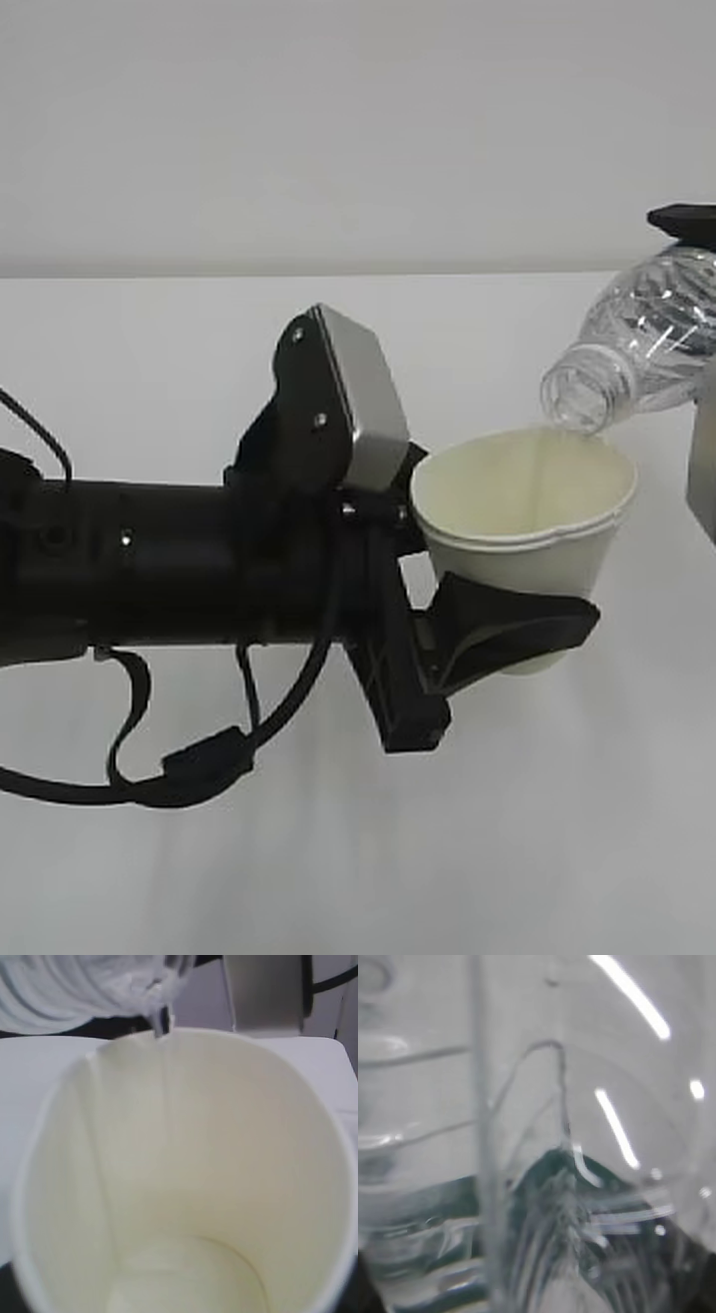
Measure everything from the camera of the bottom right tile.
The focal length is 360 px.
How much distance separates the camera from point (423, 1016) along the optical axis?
1.094 feet

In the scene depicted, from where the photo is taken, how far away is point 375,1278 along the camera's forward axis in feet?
0.228

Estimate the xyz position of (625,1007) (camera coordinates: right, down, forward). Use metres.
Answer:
(0.088, -0.127, 0.365)

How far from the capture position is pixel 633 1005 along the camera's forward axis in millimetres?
365

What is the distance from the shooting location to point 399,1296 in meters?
0.077

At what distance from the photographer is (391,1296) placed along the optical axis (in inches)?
2.81

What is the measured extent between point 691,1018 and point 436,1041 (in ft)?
0.805

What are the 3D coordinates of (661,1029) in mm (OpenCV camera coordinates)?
(123, -103, 362)

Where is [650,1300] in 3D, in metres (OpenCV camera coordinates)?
(0.025, 0.038, 0.085)

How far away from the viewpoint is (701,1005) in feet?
1.176

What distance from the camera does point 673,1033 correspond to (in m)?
0.361

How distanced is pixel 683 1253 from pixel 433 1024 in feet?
1.009

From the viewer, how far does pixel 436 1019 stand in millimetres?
334

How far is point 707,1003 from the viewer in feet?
1.173
